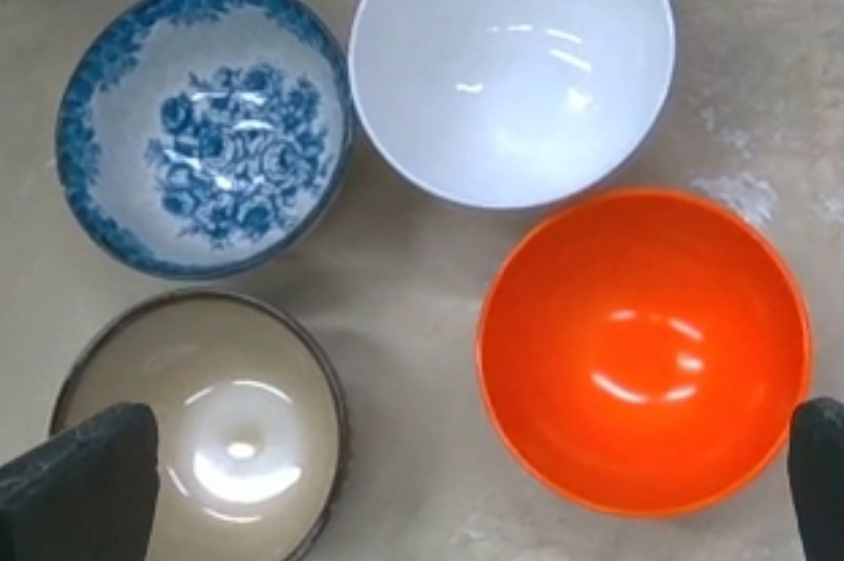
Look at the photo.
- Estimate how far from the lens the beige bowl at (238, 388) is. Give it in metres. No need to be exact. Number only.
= 0.43
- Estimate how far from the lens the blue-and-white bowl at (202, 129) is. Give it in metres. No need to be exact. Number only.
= 0.45
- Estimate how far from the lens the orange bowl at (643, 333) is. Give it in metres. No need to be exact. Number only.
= 0.40
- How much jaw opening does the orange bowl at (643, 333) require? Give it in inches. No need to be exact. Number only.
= 4
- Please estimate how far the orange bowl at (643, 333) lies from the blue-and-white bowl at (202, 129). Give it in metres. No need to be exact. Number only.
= 0.20
